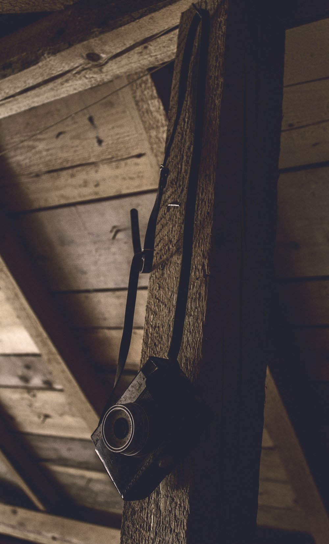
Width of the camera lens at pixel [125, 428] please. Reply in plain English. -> The physical width of the camera lens at pixel [125, 428] comes out to 4.6 cm.
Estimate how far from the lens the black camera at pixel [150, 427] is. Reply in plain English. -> The black camera at pixel [150, 427] appears at a camera distance of 48.6 cm.
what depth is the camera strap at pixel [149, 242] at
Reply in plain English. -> Looking through the camera, the camera strap at pixel [149, 242] is about 59.4 cm away.
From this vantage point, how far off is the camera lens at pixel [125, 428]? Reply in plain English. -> From where the picture was taken, the camera lens at pixel [125, 428] is about 48.8 cm away.
